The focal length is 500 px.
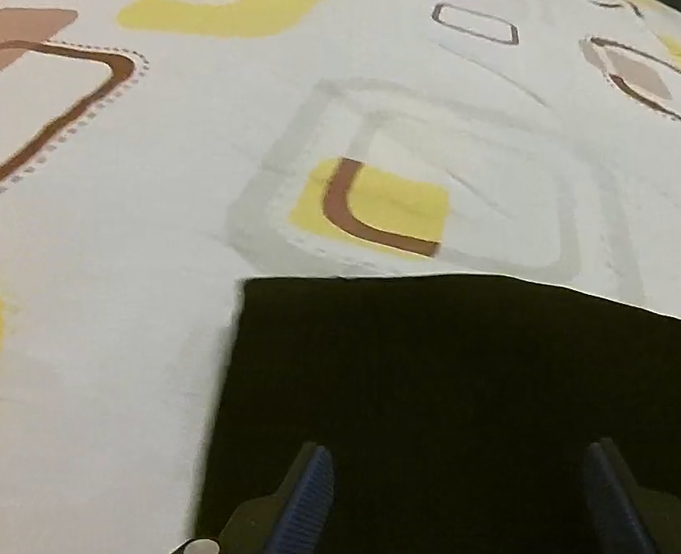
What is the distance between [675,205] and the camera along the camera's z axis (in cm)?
33.8

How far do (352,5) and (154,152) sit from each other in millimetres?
350

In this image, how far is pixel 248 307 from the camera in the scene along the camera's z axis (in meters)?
0.213

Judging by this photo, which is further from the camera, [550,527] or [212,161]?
[212,161]

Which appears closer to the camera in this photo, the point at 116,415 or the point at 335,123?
the point at 116,415

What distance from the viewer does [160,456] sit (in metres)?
0.175

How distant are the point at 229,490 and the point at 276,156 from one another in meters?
0.206

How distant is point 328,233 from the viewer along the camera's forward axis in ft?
0.869

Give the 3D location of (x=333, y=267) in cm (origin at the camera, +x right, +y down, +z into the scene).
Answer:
(-0.4, -0.5, 24.8)

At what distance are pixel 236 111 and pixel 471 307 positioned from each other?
0.227 meters

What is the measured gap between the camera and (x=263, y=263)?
0.245 meters

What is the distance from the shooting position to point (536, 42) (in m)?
0.539

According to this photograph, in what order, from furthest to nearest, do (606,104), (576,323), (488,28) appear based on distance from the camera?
1. (488,28)
2. (606,104)
3. (576,323)

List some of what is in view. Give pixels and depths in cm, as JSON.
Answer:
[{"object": "black pants", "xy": [578, 433], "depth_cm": 17.7}, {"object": "bed", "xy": [45, 283], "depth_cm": 22.1}]

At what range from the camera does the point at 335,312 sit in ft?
0.685

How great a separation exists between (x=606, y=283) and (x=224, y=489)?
0.765ft

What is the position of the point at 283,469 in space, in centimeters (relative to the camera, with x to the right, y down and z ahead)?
(-2.2, 6.7, 16.7)

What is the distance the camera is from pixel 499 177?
0.319 m
